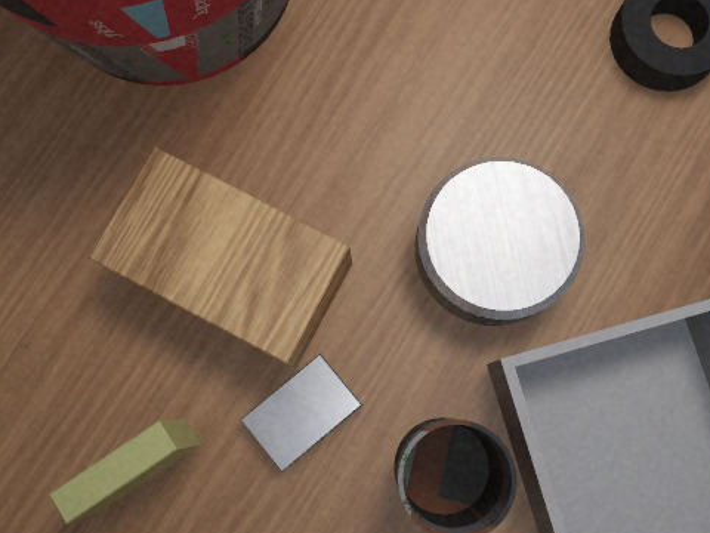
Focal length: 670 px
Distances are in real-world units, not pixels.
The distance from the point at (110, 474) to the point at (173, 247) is 11 cm.
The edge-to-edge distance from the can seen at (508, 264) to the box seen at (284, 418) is 7 cm.
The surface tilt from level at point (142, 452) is 0 deg.
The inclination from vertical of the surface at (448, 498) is 90 deg.
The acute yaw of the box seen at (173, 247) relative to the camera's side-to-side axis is 28 deg.
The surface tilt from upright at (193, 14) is 10 deg.
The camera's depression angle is 78 deg.
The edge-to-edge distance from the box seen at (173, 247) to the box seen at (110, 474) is 5 cm.
